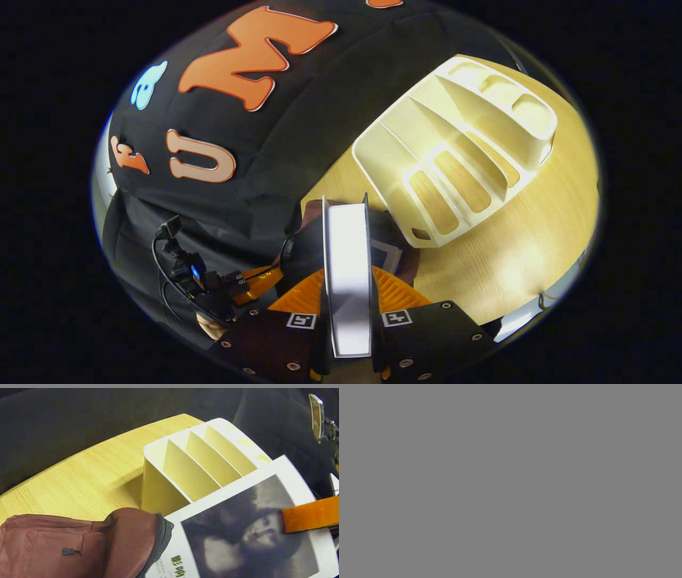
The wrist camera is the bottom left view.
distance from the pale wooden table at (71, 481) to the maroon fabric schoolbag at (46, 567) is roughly 30 cm
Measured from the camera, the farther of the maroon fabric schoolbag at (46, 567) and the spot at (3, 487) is the spot at (3, 487).
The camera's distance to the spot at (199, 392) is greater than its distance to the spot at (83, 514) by 44 cm.
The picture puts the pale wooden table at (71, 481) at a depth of 50 cm.
